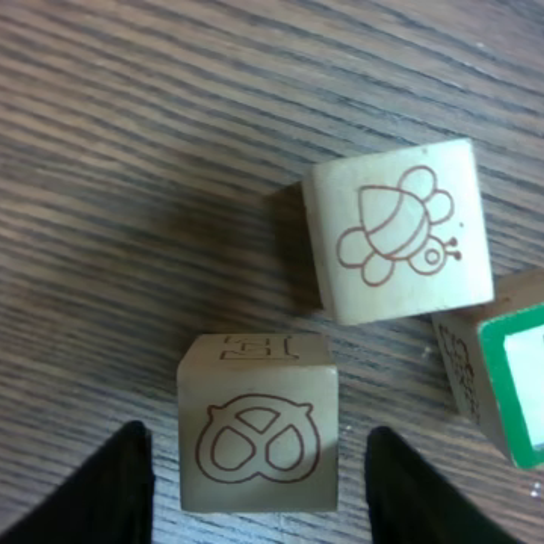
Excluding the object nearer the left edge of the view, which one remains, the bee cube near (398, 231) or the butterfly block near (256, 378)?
The bee cube.
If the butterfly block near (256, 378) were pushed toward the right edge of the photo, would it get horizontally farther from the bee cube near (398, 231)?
No.
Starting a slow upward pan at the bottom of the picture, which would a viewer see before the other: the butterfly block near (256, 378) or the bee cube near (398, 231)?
The butterfly block.
